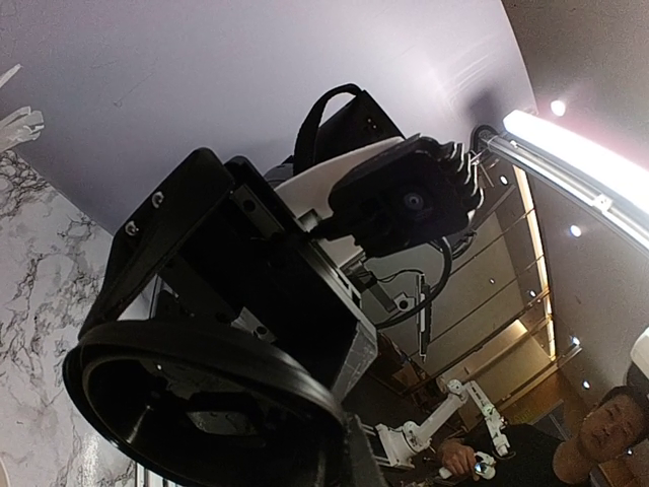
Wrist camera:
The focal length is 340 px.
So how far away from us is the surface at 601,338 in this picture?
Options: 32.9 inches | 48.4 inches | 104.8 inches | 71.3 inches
104.8 inches

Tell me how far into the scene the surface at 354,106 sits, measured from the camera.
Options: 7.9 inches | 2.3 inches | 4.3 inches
7.9 inches

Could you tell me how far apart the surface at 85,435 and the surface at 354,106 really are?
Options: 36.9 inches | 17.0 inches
17.0 inches

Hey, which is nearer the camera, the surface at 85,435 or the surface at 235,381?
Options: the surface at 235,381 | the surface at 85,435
the surface at 235,381

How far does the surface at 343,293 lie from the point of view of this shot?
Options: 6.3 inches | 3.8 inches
6.3 inches

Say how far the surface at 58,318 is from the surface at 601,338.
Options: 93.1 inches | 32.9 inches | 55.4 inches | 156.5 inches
156.5 inches

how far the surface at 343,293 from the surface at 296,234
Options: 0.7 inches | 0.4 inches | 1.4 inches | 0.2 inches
1.4 inches

